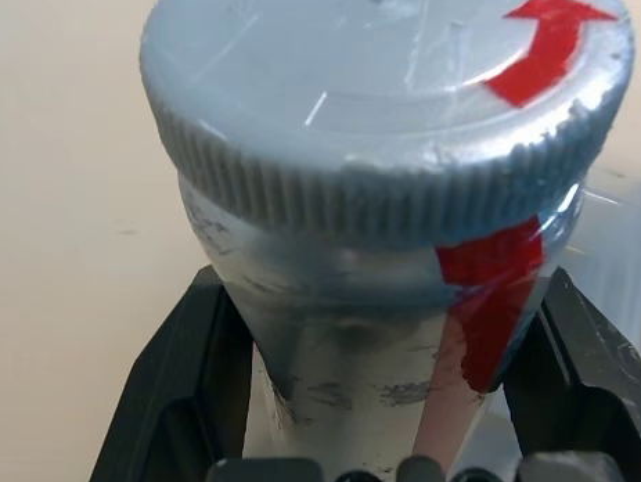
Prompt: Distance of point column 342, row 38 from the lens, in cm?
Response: approx. 6.1 centimetres

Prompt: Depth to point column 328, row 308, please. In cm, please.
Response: approx. 6.8 centimetres

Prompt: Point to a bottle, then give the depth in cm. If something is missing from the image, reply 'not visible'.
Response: column 386, row 172, 5.1 centimetres

